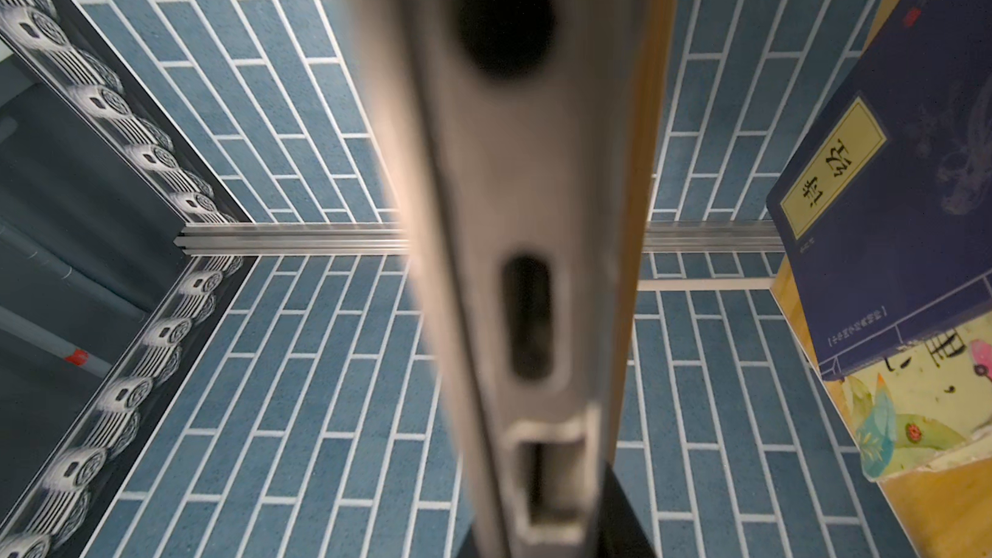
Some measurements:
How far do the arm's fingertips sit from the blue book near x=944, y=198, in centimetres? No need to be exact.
21 cm.
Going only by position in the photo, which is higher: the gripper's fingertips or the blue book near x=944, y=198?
The blue book near x=944, y=198.
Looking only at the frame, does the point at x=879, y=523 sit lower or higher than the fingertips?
Lower.
